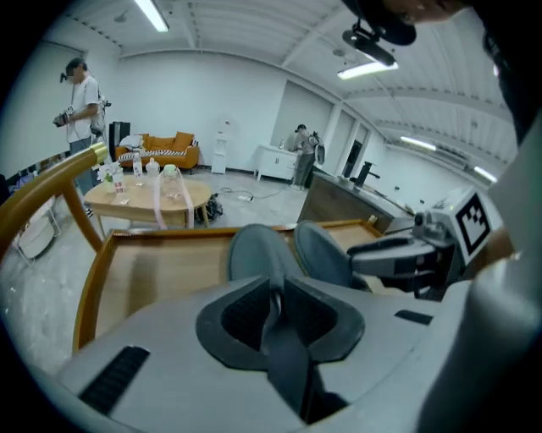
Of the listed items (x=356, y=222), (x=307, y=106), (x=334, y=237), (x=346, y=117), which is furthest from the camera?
(x=346, y=117)

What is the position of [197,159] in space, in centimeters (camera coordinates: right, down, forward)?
(-167.8, -121.0, 243.9)

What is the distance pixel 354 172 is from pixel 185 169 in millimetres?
5178

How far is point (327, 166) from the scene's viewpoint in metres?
3.800

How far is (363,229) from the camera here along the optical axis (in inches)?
14.80

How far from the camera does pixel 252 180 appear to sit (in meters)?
2.705

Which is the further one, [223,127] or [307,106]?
[307,106]

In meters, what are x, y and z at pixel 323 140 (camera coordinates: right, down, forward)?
(1.397, -2.081, 3.187)

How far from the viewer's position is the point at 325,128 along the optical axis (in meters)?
3.052

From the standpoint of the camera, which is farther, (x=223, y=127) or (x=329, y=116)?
(x=329, y=116)

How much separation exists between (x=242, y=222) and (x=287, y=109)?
2.932 m

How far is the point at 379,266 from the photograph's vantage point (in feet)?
0.373

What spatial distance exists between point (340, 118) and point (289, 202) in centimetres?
326.6

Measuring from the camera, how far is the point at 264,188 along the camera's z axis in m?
2.473

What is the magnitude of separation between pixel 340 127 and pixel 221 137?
3.358 meters

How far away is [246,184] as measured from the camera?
239.4cm

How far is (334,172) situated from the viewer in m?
4.012

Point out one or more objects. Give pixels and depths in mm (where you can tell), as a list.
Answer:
- orange sofa [162,151]: 1821 mm
- round table [148,199]
- standing person [83,94]
